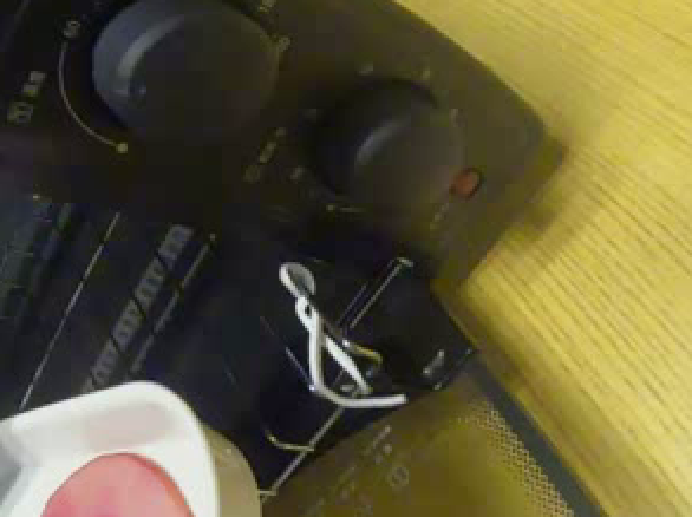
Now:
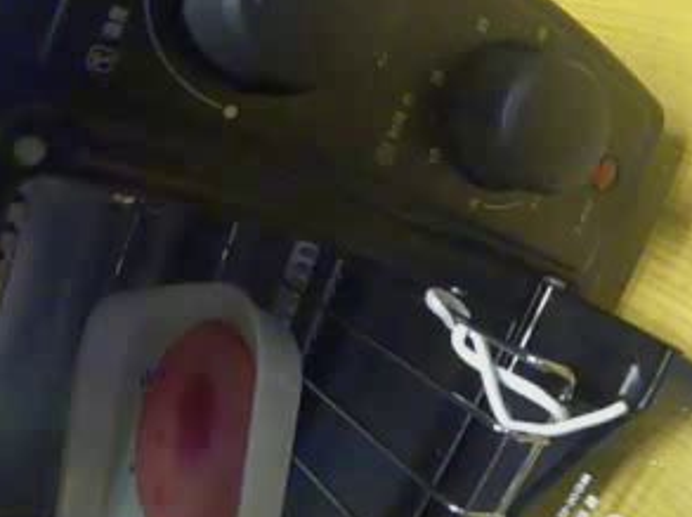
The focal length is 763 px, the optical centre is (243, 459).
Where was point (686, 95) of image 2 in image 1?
[580, 110]
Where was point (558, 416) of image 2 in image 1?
[360, 390]
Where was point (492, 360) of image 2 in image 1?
[321, 331]
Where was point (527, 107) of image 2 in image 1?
[384, 148]
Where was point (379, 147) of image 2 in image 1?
[242, 172]
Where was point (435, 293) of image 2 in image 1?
[289, 269]
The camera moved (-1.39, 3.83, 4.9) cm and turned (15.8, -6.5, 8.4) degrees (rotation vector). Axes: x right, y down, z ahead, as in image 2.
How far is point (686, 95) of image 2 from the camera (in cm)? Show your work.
Match in image 1: (580, 110)
Lens distortion: too large to triangulate
Depth by eye ≈ 18.4 cm
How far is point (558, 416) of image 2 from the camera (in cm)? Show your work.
Match in image 1: (360, 390)
Lens distortion: too large to triangulate
Depth by eye ≈ 15.1 cm
